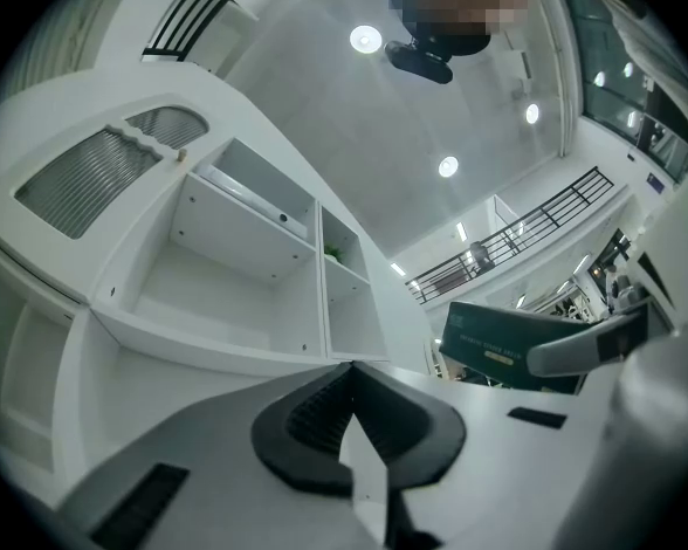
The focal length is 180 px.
**Compute the depth of point (389, 298) in camera coordinates.**
Roughly 1.49 m.

**Which one is closer to the lens, point (399, 141) or point (462, 225), in this image?**
Point (399, 141) is in front.

**Find which of point (459, 191) and point (291, 261) lies farther from the camera.**
The more distant is point (459, 191).

**How far away from the viewer does point (270, 328) sit?**
Roughly 0.53 m.

